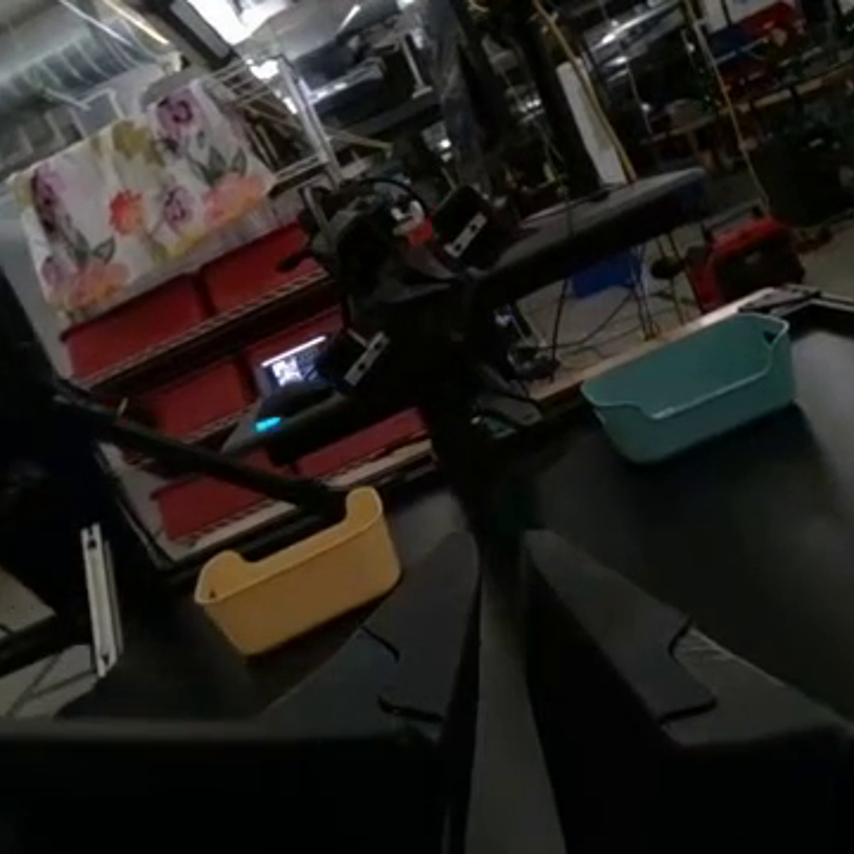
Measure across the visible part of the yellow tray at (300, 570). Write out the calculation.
Real size ~ 14.5 cm
Edges: (211, 619), (390, 533)
Size in the image = sqrt((390 - 211)**2 + (619 - 533)**2) = 199 px
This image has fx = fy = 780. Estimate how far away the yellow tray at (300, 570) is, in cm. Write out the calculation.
Distance = focal length * real size / size in the image = 780 * 14.5 / 199 = 56.8 cm
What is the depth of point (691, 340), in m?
0.66
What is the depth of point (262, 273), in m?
2.62
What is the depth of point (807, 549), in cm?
41.5
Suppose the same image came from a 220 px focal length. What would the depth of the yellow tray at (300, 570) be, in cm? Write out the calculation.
Distance = focal length * real size / size in the image = 220 * 14.5 / 199 = 16.0 cm
